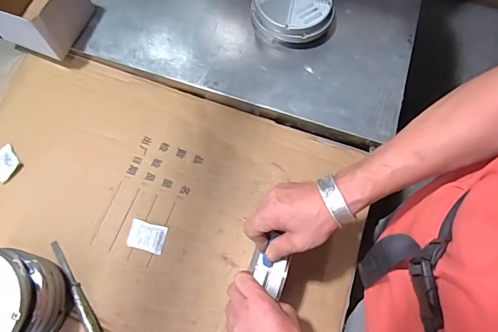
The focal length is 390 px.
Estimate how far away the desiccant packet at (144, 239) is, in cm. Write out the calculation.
Endpoints: (128, 231), (165, 242)
Physical size ≈ 6.1 cm
Apparent size = √((165 - 128)² + (242 - 231)²) = 39 px
Distance from the camera = focal length × physical size / apparent size = 390 × 6.1 / 39 = 61.0 cm
